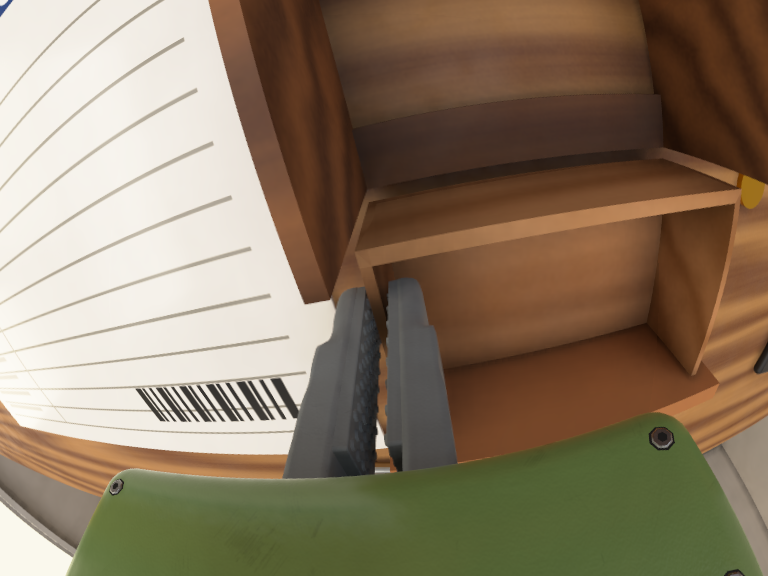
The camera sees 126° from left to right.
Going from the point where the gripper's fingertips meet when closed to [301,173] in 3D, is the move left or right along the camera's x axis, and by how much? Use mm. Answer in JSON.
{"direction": "left", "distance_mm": 18}

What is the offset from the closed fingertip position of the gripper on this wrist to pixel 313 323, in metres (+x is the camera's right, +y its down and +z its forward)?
(-0.043, 0.022, 0.062)

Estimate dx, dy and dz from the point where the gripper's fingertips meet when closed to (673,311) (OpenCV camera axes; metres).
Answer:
(0.163, 0.014, 0.004)

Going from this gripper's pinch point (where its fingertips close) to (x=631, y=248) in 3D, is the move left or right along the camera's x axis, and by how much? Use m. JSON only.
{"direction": "right", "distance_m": 0.136}

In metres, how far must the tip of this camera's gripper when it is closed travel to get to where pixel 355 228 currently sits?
0.049

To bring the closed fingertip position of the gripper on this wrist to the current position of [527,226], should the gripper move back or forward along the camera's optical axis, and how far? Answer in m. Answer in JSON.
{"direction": "back", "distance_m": 0.044}

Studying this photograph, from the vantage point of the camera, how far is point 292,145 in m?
0.066

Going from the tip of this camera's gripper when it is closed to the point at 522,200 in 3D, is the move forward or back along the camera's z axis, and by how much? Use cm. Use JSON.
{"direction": "back", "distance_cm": 2.9}

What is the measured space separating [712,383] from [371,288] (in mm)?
191

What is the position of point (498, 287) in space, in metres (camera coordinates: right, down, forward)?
(0.059, 0.000, 0.173)

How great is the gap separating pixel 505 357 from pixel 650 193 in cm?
12.7

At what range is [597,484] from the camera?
34mm

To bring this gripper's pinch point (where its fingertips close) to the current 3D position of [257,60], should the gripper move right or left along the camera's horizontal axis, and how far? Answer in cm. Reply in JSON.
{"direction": "left", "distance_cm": 2.4}

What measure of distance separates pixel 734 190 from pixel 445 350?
6.68 inches

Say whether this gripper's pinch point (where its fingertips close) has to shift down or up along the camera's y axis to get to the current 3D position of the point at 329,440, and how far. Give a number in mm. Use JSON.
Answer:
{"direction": "down", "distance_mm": 32}

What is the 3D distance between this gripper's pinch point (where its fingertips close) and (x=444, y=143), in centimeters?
7.2

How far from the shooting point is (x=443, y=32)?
131 millimetres

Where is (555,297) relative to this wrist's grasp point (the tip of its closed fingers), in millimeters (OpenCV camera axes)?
(93, 6, 29)

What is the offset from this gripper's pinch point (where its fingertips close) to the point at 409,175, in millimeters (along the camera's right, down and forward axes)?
(12, -52, 13)

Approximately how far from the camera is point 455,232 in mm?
105
